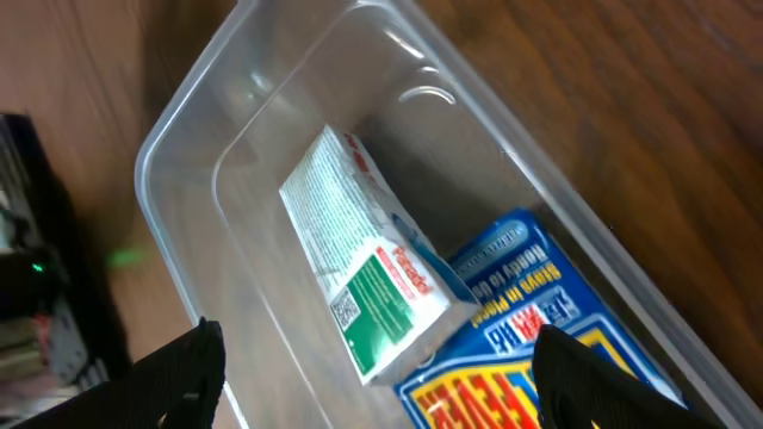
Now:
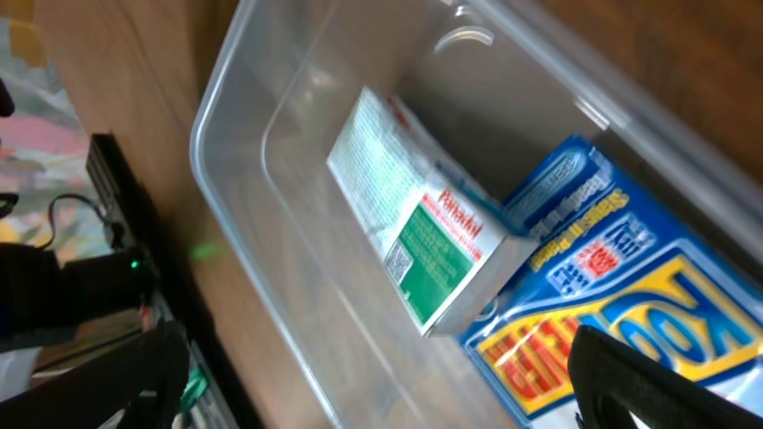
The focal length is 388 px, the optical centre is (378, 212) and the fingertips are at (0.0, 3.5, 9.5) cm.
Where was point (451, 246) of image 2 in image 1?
[402, 301]
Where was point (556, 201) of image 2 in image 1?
[498, 266]
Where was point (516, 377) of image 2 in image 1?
[445, 425]
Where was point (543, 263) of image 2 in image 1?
[482, 320]
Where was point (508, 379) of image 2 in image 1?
[437, 426]
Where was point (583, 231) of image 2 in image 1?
[520, 296]
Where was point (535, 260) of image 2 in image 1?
[476, 316]
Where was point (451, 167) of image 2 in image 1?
[405, 222]
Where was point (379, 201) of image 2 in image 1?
[333, 244]
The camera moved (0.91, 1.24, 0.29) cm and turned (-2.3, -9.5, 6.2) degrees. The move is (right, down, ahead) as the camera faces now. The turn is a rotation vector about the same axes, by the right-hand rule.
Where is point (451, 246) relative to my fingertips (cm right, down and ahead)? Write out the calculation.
In image 1: (402, 301)
Lens distortion: small
With the camera's turn undone = (402, 301) rotated by (2.3, 9.5, -6.2) degrees = (476, 280)
Disparity in y = 280 - 246 = 34 px
Pixels from centre = 280 - 212 = 68 px
Depth = (focal length * move down - pixels from centre * move ahead) / disparity = (388 * 1.24 - 68 * 0.29) / 34 = (481.12 - 19.72) / 34 = 461.4 / 34 = 13.6 cm
Right of the camera = (x - centre x) * depth / focal length = (451 - 378) * 13.6 / 388 = 2.6 cm
Down from the camera = (y - centre y) * depth / focal length = (246 - 212) * 13.6 / 388 = 1.2 cm
From the fingertips = (right, down, depth) - fingertips = (2.6, 1.2, 13.6) - (0.0, 3.5, 9.5) = (2.6, -2.3, 4.1) cm
Between the fingers? no
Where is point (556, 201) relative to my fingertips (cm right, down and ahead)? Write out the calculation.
In image 1: (498, 266)
Lens distortion: small
With the camera's turn undone = (498, 266) rotated by (2.3, 9.5, -6.2) degrees = (577, 236)
Disparity in y = 236 - 201 = 35 px
Pixels from centre = 236 - 212 = 24 px
Depth = (focal length * move down - pixels from centre * move ahead) / disparity = (388 * 1.24 - 24 * 0.29) / 35 = (481.12 - 6.96) / 35 = 474.16 / 35 = 13.5 cm
Right of the camera = (x - centre x) * depth / focal length = (556 - 378) * 13.5 / 388 = 6.2 cm
Down from the camera = (y - centre y) * depth / focal length = (201 - 212) * 13.5 / 388 = -0.4 cm
From the fingertips = (right, down, depth) - fingertips = (6.2, -0.4, 13.5) - (0.0, 3.5, 9.5) = (6.2, -3.9, 4.0) cm
Between the fingers? no
